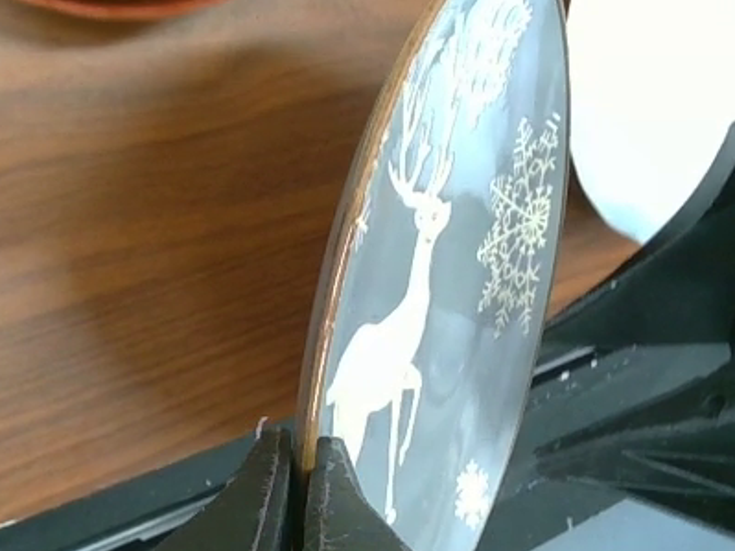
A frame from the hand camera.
foreground pick, the spot at pixel <159, 282> vs the spot at pixel <426, 328>	The spot at pixel <426, 328>.
viewer distance to the spot at pixel <111, 279>	0.27 m.
lens-to-spot at pixel <533, 70> distance	0.23 m.
distance the spot at pixel <159, 282> to the spot at pixel <83, 111>	0.07 m.
depth at the spot at pixel <605, 17>	0.32 m.
depth of the spot at pixel <634, 550>	0.50 m.
